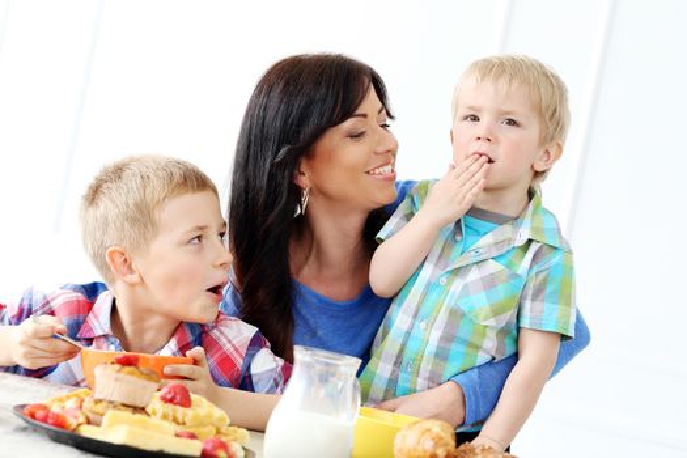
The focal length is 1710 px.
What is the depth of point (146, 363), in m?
1.531
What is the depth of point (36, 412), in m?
1.409
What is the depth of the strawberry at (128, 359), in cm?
146.2
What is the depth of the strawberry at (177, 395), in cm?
140.2
